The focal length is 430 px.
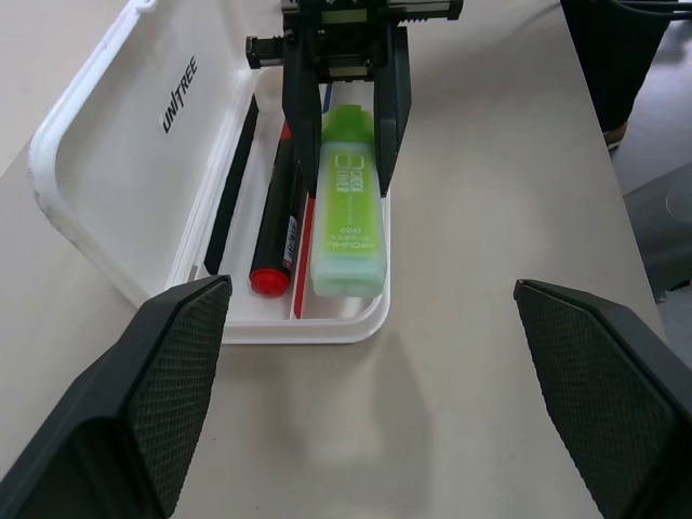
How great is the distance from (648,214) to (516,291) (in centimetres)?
34.0

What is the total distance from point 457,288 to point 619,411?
0.402 ft

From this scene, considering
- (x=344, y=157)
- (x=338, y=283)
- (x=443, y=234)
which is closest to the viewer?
(x=338, y=283)

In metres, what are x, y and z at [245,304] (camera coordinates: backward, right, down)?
(-0.198, -0.046, 0.020)

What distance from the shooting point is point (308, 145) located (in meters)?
0.17

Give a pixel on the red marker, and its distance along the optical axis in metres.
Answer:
[276, 231], 0.200 metres

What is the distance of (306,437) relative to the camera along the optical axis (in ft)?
0.53

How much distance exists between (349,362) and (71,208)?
0.11 meters

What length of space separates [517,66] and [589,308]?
0.817ft

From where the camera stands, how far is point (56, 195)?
0.382ft

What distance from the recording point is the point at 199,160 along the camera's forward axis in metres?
0.22

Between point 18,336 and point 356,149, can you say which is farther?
point 18,336

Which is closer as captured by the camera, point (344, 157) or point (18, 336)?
point (344, 157)

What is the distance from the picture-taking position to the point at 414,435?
155 millimetres

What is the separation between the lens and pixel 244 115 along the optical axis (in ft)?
0.84

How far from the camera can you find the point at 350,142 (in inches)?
6.80

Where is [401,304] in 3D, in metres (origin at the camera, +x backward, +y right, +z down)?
(-0.188, 0.025, 0.019)

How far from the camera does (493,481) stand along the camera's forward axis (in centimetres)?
14.0
